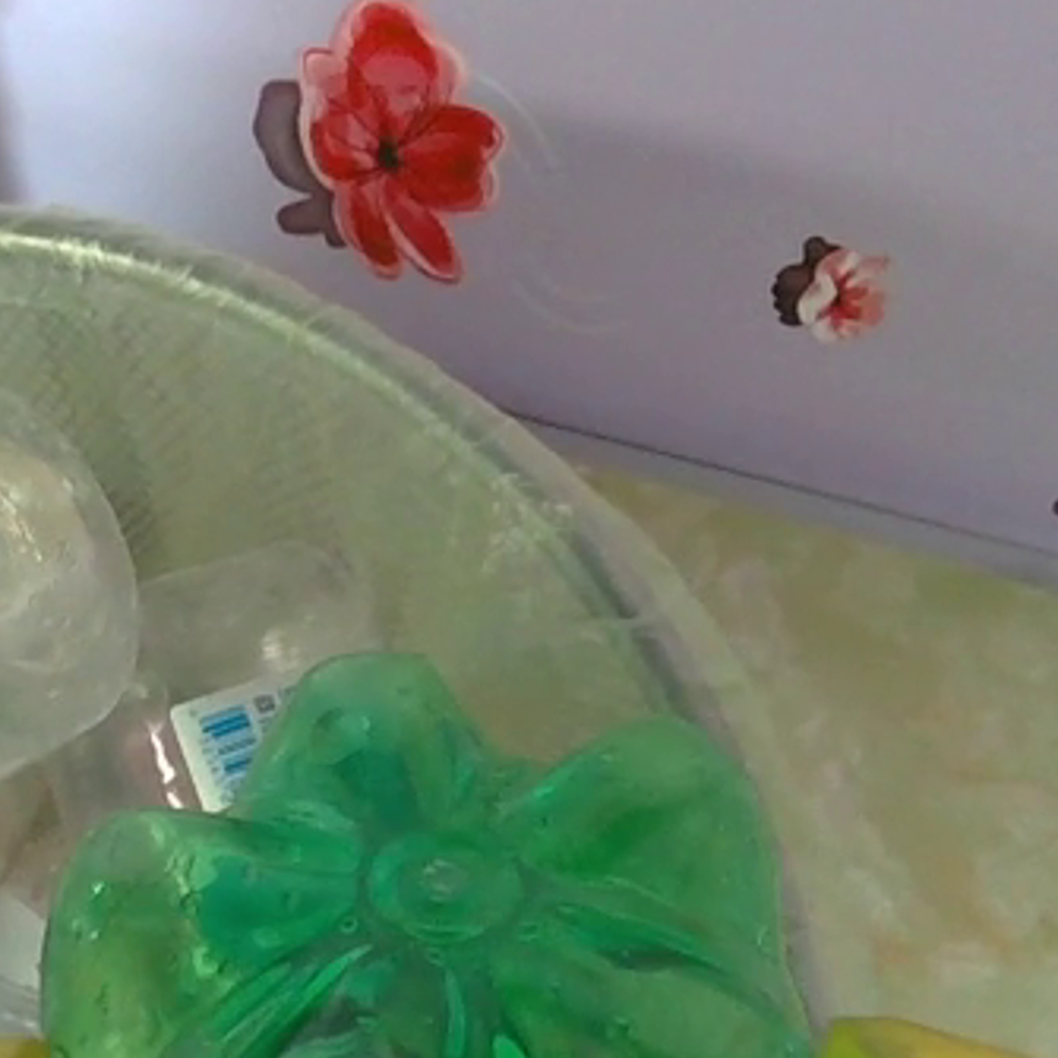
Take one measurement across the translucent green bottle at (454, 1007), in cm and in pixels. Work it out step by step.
Actual size: about 5.6 cm
Edges: (45, 1007), (797, 1007)
Apparent size = 797 - 45 = 752 px
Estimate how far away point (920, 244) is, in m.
0.38
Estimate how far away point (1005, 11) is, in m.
0.31
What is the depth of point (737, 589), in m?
0.47
